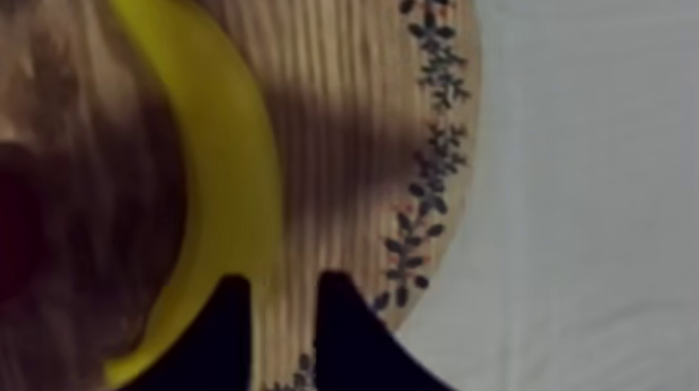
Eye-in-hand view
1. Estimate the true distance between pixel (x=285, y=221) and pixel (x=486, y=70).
Pixel (x=486, y=70) lies at a distance from pixel (x=285, y=221) of about 4.2 inches.
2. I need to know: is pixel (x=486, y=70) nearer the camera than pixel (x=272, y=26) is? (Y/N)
N
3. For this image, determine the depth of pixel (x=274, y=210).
The estimated depth of pixel (x=274, y=210) from the camera is 7.9 inches.
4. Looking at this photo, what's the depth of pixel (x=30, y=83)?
Pixel (x=30, y=83) lies at roughly 7.6 inches from the camera.
